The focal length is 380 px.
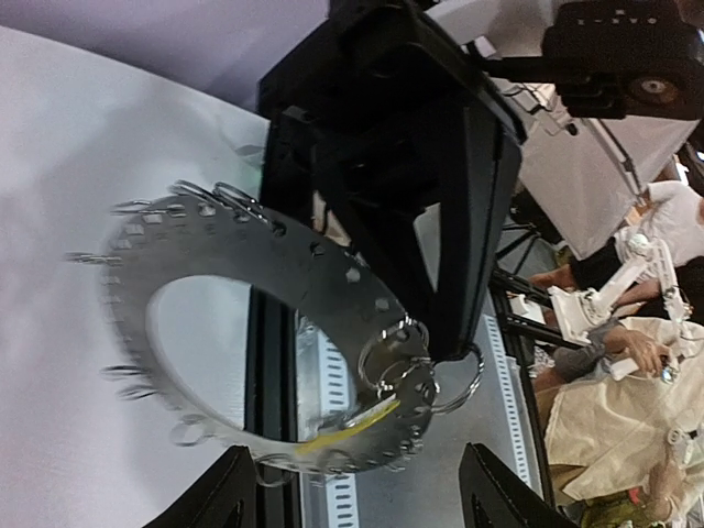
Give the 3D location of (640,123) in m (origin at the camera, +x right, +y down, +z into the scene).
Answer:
(1.049, -0.500, 0.979)

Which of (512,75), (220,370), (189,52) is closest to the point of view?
(512,75)

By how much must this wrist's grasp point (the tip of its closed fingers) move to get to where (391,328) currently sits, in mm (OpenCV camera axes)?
(12, -34, 24)

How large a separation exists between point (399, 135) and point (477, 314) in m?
0.059

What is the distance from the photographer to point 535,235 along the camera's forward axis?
2.099 m

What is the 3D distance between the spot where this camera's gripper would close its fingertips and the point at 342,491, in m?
0.328

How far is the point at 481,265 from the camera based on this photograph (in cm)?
10.6

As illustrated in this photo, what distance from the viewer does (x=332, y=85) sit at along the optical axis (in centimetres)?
10.0

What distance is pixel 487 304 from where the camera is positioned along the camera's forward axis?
2.364 ft

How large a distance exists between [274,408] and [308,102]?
337 millimetres

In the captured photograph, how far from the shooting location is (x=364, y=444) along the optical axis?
119 mm

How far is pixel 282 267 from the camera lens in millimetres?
112

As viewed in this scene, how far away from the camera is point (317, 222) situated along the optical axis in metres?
0.532

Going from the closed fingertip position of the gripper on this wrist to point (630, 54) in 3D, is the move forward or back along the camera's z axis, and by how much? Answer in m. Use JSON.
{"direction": "back", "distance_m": 0.028}

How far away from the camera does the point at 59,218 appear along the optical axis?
325mm

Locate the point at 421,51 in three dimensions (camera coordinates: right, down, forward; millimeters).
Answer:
(20, -54, 83)

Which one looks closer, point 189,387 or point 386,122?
point 386,122

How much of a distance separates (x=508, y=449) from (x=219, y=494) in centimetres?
62.1

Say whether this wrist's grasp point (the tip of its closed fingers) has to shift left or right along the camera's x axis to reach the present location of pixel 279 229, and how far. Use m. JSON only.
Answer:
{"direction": "left", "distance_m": 0.021}

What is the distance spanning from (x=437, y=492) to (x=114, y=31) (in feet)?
2.815

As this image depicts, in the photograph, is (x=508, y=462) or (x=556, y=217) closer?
(x=508, y=462)

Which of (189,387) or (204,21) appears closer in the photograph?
(189,387)

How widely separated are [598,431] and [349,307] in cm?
86.4

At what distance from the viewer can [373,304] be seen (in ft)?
0.382

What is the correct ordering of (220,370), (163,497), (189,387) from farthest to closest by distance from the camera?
1. (220,370)
2. (189,387)
3. (163,497)

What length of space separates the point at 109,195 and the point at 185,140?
0.153 m

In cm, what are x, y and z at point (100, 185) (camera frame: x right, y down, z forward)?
(-28.6, -9.4, 37.4)
